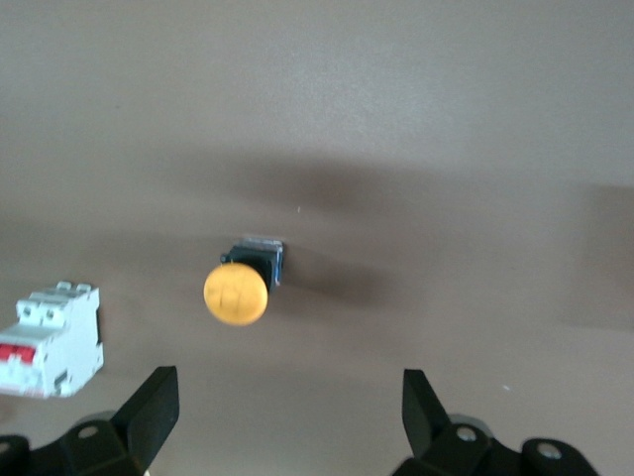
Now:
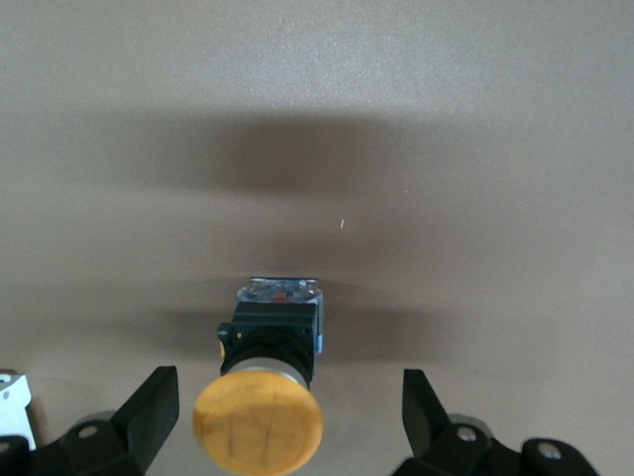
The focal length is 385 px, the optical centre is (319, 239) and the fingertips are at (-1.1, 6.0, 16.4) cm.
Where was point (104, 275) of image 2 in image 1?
[156, 229]
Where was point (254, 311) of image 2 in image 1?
[241, 250]
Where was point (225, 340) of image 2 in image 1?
[223, 262]
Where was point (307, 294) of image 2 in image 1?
[274, 246]
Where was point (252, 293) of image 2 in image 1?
[242, 243]
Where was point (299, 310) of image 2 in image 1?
[267, 252]
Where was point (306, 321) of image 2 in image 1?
[269, 257]
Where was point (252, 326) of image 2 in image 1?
[239, 256]
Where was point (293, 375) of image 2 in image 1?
[255, 272]
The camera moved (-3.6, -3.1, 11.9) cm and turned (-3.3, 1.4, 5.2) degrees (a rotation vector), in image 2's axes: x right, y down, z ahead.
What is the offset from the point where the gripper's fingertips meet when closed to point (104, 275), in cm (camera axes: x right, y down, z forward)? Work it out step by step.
In image 1: (156, 229)
Lens distortion: small
With the camera's turn undone = (156, 229) rotated by (3.3, -1.4, -5.2) degrees = (143, 222)
Shift in y = 222 - 275 = -53 px
Pixels from centre = 222 - 239 = -17 px
Depth = (focal length * move down - pixels from centre * move ahead) / shift = (385 * (-3.1) - (-17) * 11.9) / (-53) = (-1193.5 - (-202.3)) / (-53) = -991.2 / (-53) = 18.7 cm
Right of the camera = (x - centre x) * depth / focal length = (104 - 319) * 18.7 / 385 = -10.4 cm
Down from the camera = (y - centre y) * depth / focal length = (275 - 239) * 18.7 / 385 = 1.7 cm
From the fingertips = (right, down, depth) - fingertips = (-10.4, 1.7, 18.7) - (-1.1, 6.0, 16.4) = (-9.3, -4.3, 2.3) cm
Would closing now pinch that exact spot? no
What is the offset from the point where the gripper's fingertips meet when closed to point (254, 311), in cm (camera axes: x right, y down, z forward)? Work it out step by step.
In image 1: (241, 250)
Lens distortion: small
With the camera's turn undone = (241, 250) rotated by (3.3, -1.4, -5.2) degrees = (232, 235)
Shift in y = 235 - 311 = -76 px
Pixels from centre = 235 - 239 = -4 px
Depth = (focal length * move down - pixels from centre * move ahead) / shift = (385 * (-3.1) - (-4) * 11.9) / (-76) = (-1193.5 - (-47.6)) / (-76) = -1145.9 / (-76) = 15.1 cm
Right of the camera = (x - centre x) * depth / focal length = (254 - 319) * 15.1 / 385 = -2.5 cm
Down from the camera = (y - centre y) * depth / focal length = (311 - 239) * 15.1 / 385 = 2.8 cm
From the fingertips = (right, down, depth) - fingertips = (-2.5, 2.8, 15.1) - (-1.1, 6.0, 16.4) = (-1.4, -3.2, -1.3) cm
Would closing now pinch that exact spot? no
